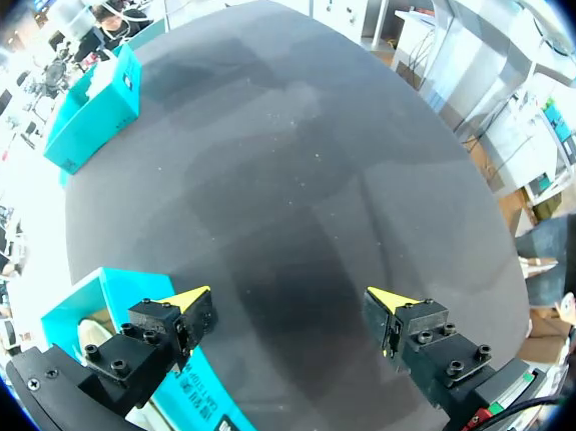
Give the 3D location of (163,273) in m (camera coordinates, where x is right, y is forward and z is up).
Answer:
(-0.201, 0.293, -0.095)

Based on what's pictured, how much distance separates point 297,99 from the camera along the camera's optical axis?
14.93 inches

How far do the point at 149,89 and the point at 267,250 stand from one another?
0.570 meters

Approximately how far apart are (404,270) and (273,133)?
0.315m

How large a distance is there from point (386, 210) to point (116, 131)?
644 millimetres

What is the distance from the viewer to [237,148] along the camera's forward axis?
1.149ft

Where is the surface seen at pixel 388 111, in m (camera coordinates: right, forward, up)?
(0.207, 0.366, 0.215)

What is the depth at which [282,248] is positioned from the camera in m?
0.299

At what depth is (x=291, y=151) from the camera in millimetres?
343

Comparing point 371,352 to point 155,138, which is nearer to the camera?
point 371,352

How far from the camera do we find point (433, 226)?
0.973 ft

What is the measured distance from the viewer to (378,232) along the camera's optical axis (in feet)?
0.983

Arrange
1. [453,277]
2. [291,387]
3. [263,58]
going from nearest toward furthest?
[291,387], [453,277], [263,58]

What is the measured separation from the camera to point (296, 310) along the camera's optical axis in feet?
0.898

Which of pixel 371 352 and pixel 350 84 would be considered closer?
pixel 371 352

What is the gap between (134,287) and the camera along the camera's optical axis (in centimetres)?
20.1

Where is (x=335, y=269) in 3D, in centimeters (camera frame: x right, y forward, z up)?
(6.6, 28.8, -7.6)

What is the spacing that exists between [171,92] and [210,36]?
1.059 feet

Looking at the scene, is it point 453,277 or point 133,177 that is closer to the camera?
point 453,277

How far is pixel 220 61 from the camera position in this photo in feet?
1.444

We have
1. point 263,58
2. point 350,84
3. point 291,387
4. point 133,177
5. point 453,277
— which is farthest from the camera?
point 263,58

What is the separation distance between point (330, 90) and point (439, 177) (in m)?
0.283

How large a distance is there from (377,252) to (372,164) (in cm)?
14.7
